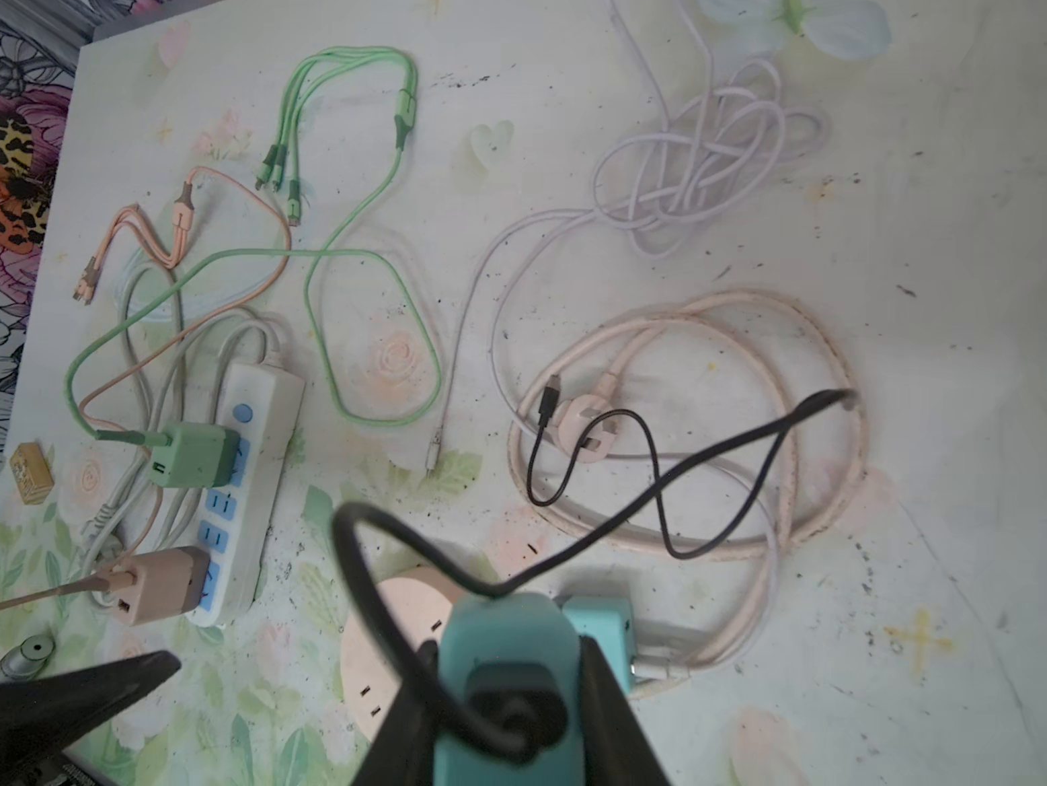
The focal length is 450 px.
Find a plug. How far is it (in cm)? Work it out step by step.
Location: (165, 591)
Opposite edges: (153, 553), (166, 617)
Size in the image = sqrt((166 - 153)^2 + (617 - 553)^2) = 65 px
Actual size ≈ 4.4 cm
Depth = focal length * actual size / size in the image = 450 * 4.4 / 65 = 30.5 cm
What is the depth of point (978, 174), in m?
0.216
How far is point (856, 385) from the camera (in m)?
0.226
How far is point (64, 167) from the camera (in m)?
0.537
